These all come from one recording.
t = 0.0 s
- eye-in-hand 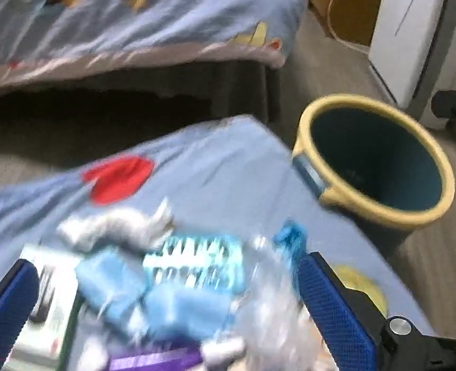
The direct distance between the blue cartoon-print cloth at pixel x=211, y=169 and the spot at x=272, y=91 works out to 348 millimetres.
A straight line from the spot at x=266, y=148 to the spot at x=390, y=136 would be 257 millimetres long.
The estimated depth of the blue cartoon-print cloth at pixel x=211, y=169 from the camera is 409 millimetres.
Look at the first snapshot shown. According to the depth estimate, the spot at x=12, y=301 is 78 millimetres from the camera.
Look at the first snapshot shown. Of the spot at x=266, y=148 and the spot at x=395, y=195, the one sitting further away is the spot at x=395, y=195.
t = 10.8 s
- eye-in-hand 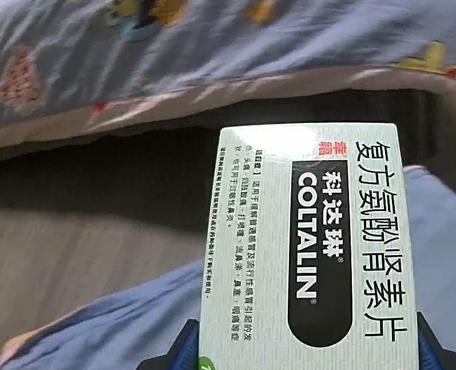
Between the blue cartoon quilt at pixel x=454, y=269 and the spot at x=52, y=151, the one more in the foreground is the blue cartoon quilt at pixel x=454, y=269.
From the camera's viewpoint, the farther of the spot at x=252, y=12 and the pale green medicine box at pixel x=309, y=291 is the spot at x=252, y=12.
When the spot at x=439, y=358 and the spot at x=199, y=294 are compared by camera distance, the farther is the spot at x=199, y=294.
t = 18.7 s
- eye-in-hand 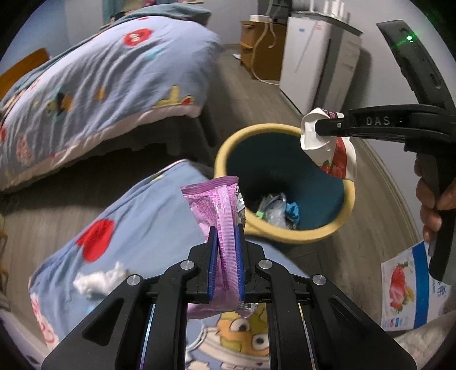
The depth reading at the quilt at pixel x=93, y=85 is 295 millimetres.
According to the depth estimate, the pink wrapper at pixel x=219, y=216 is 119 millimetres from the camera.
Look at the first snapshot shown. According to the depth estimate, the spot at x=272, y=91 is 681 millimetres from the camera.
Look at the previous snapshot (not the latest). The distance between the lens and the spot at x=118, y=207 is 754 millimetres.
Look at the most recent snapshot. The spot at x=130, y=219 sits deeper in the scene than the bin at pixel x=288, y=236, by 41 millimetres.
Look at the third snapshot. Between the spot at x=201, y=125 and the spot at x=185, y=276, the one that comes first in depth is the spot at x=185, y=276.
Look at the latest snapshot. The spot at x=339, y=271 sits 415 millimetres from the camera.
